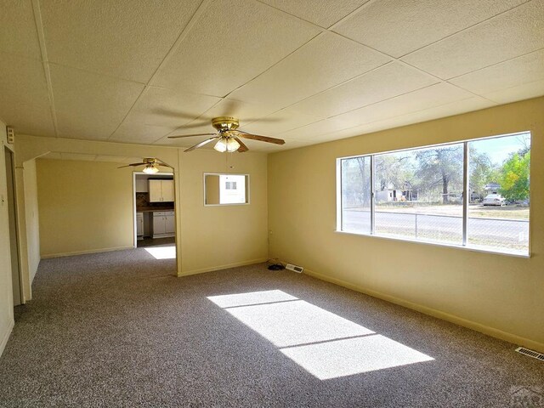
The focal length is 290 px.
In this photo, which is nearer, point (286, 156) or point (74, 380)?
point (74, 380)

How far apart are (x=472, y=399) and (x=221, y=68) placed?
9.37ft

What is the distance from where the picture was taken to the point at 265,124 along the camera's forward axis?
345 centimetres

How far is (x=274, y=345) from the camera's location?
9.11 ft

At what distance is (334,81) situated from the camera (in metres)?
2.13

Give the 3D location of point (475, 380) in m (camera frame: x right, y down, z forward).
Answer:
(1.57, 1.36, 2.21)

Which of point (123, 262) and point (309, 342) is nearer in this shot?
point (309, 342)

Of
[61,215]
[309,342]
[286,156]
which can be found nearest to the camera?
[309,342]

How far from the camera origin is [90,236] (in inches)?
275

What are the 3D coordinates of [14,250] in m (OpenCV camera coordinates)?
(-3.31, 0.59, 3.69)

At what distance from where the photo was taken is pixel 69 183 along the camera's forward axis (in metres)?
6.71

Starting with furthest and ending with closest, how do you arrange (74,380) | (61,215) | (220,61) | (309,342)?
(61,215) → (309,342) → (74,380) → (220,61)

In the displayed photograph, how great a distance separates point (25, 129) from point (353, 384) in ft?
14.8

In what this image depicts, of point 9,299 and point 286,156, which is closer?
point 9,299

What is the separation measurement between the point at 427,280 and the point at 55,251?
7.50 meters

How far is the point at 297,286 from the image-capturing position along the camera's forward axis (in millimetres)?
4480

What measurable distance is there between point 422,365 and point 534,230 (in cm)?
159

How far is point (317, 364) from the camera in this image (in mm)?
2465

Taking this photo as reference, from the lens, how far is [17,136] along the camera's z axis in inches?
151

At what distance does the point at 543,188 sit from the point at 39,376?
4553 mm

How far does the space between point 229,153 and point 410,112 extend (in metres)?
3.36

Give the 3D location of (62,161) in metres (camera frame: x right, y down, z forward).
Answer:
(-4.83, -0.99, 6.62)

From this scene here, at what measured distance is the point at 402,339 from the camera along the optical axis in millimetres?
2836
